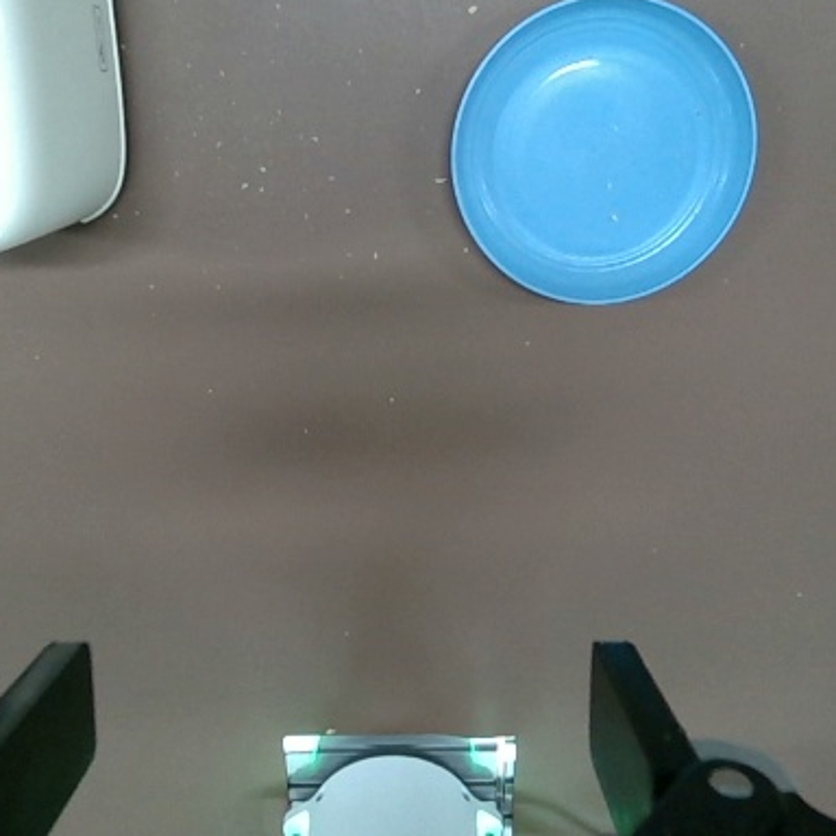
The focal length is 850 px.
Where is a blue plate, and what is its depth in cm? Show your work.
Position in the image: (601, 155)
Edges: (492, 259), (717, 34)
Apparent size = sqrt((717 - 492)^2 + (259 - 34)^2) = 318 px
Real size: about 19.8 cm
Distance = focal length * real size / apparent size = 850 * 19.8 / 318 = 52.9 cm
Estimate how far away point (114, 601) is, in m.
0.671
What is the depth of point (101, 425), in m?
0.626
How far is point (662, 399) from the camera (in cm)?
62.2
